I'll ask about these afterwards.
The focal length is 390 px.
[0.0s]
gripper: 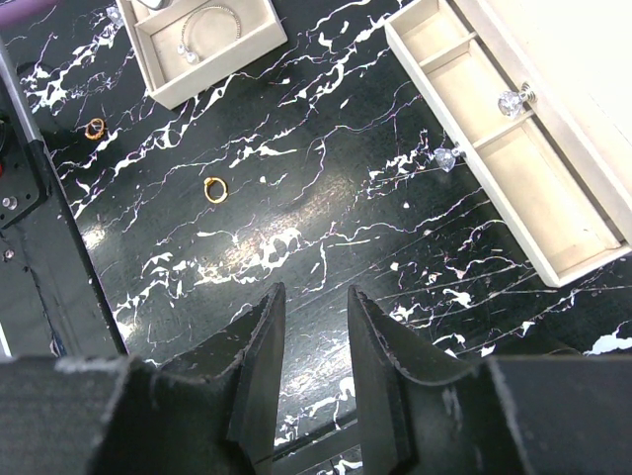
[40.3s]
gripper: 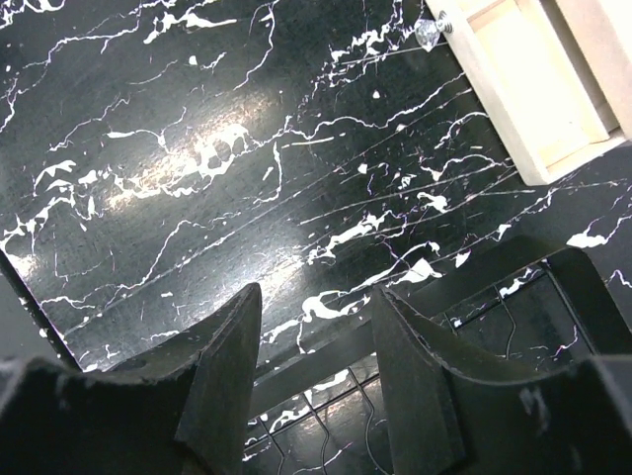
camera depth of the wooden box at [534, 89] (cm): 24.1
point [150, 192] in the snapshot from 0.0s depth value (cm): 37.3
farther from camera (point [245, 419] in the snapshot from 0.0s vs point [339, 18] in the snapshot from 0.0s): point [339, 18] in the snapshot from 0.0s
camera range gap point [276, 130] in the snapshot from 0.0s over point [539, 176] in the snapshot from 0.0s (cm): 6.7
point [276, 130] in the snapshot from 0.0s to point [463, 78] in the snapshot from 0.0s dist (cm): 15.8
